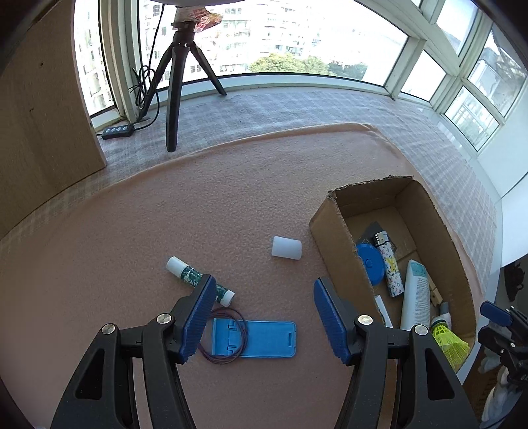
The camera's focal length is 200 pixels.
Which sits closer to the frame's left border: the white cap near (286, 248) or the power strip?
the power strip
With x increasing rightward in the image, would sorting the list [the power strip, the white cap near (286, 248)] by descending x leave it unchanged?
no
